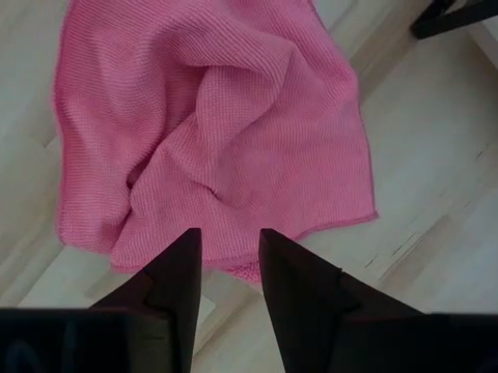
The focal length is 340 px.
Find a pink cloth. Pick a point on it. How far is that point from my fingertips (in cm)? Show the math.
Where the fingertips would meet: pixel (234, 248), depth ≈ 11.0 cm
Pink cloth: pixel (212, 123), depth ≈ 19.1 cm
Ahead = object depth − fingertip depth = 19.1 − 11.0 = 8.1 cm
Right of the fingertips ≈ -0.5 cm
Down from the fingertips ≈ -5.7 cm
Straight-line distance = √(ahead² + right² + down²) = √(8.1² + (-0.5)² + (-5.7)²) = 9.9 cm
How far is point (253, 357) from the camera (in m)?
0.265
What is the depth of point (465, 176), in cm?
25.4
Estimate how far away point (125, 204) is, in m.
0.203
